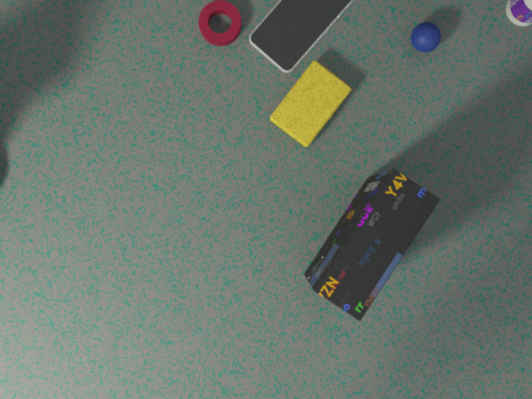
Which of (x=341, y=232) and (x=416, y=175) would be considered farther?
(x=416, y=175)

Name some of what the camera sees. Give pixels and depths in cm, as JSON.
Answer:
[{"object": "box", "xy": [370, 241], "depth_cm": 72.2}, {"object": "sponge", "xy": [310, 104], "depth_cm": 88.6}]

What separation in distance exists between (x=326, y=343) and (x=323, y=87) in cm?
34.5

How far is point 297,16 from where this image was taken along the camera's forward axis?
0.91 meters

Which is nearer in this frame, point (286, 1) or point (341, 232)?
point (341, 232)

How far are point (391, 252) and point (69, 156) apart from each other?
0.46 m

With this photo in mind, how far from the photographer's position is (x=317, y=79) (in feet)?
2.91

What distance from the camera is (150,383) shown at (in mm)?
907

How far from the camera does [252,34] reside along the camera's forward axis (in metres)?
0.91

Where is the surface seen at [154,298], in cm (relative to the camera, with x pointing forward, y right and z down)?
(90.9, -15.2, 13.5)

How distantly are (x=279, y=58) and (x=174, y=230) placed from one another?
0.899ft

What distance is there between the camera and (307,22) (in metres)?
0.91

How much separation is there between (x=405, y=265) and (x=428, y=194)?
0.691 feet

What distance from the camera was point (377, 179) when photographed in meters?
0.80

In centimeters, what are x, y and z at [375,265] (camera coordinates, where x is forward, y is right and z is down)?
(72.1, 11.8, 7.1)

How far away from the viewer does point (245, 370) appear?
907mm

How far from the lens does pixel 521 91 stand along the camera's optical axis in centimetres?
91.3
